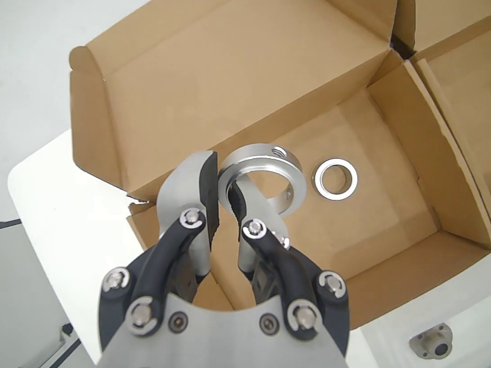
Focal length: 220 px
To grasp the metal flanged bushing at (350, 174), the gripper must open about 51 millimeters.
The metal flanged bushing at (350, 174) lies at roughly 252 millimeters from the camera.
